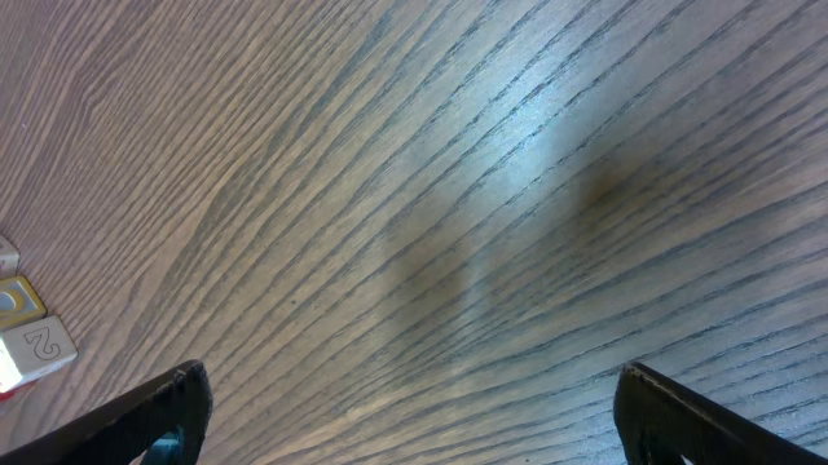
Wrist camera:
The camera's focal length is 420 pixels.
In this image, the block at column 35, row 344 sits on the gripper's left.
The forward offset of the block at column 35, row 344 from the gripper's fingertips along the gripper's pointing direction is 13 cm.
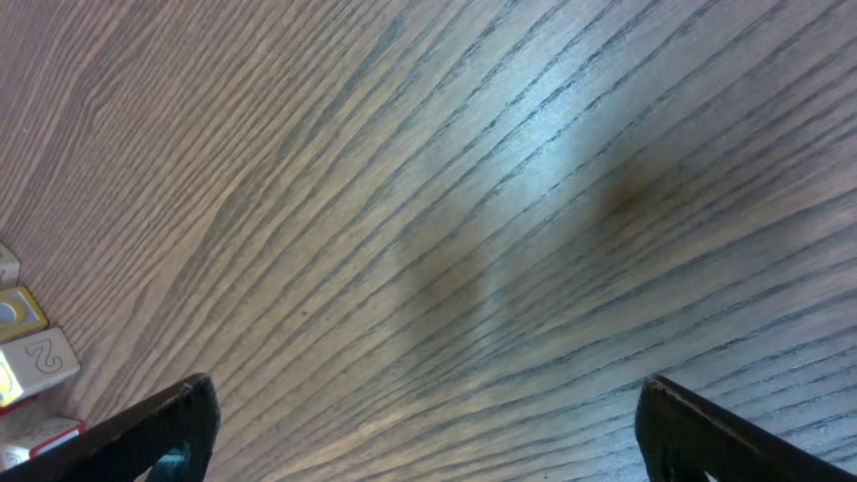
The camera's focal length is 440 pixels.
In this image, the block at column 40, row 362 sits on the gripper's left.
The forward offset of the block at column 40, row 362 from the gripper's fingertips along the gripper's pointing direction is 12 cm.
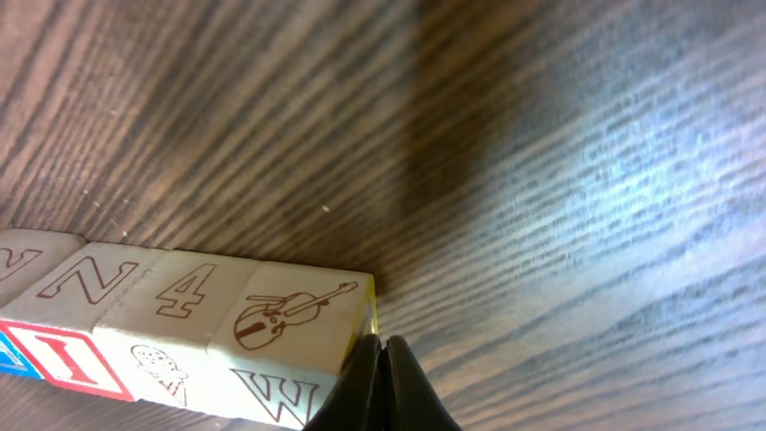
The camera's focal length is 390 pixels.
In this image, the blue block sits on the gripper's left.
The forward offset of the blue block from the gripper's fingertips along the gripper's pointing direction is 1 cm.
